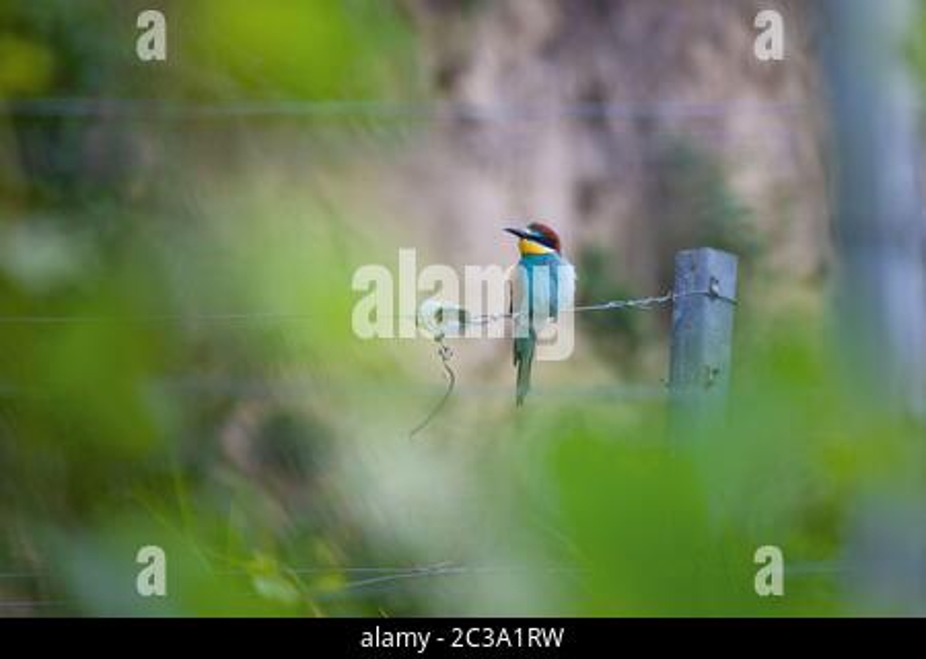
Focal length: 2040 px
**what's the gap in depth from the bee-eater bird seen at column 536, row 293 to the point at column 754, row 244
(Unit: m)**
0.44

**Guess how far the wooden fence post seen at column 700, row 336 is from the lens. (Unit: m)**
2.58

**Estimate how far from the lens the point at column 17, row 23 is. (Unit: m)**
2.41

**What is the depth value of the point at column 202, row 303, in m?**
2.73

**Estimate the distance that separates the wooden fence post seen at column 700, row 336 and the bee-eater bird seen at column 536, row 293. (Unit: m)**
0.30

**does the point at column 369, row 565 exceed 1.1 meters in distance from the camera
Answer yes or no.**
yes

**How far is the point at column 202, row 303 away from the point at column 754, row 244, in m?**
0.96

